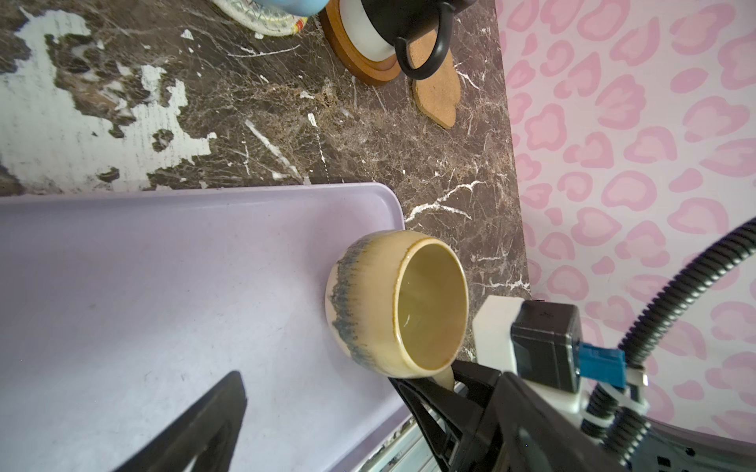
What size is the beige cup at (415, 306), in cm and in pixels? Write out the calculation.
Physical span ≈ 11.3 cm
Edges: (326, 289), (467, 316)
Span in pixels = √((467 − 326)² + (316 − 289)²) = 144 px
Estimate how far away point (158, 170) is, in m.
0.16
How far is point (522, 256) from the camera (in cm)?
53.4
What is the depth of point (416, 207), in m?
0.32
